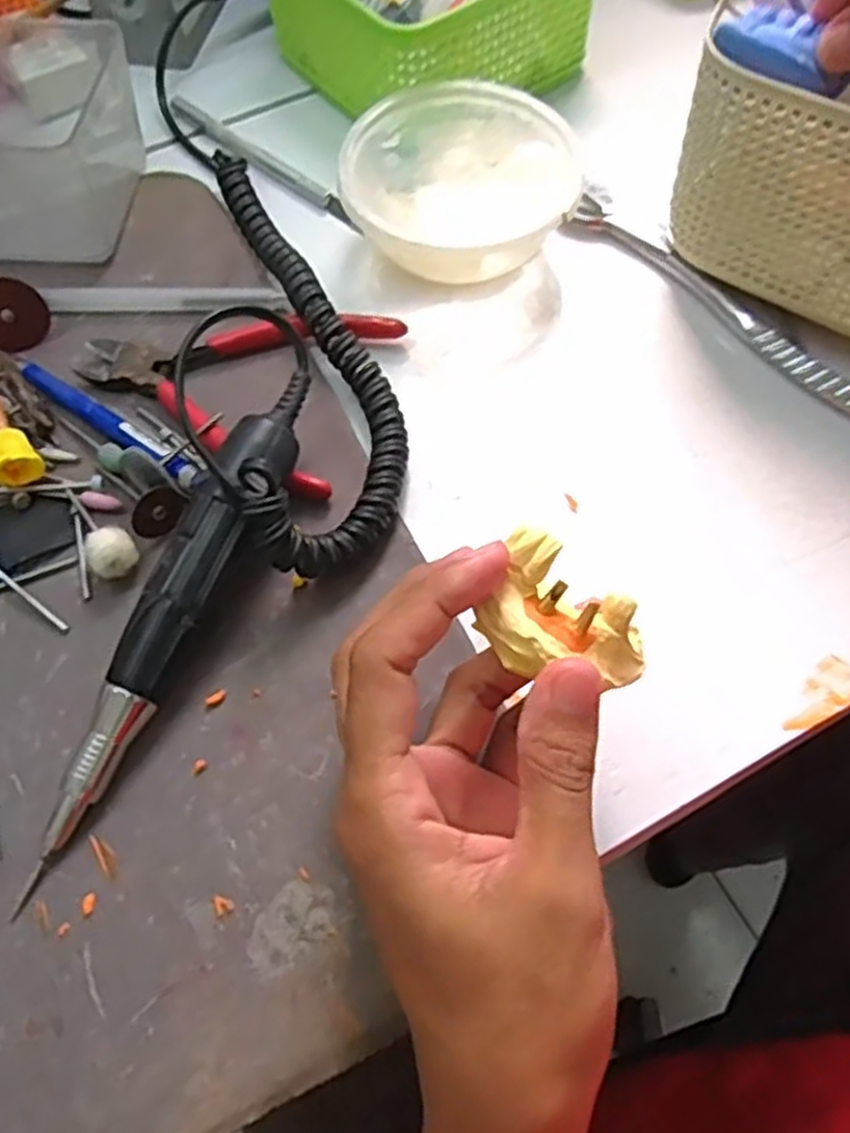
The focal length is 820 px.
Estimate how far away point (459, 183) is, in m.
0.35
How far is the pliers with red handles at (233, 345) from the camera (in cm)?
34.2
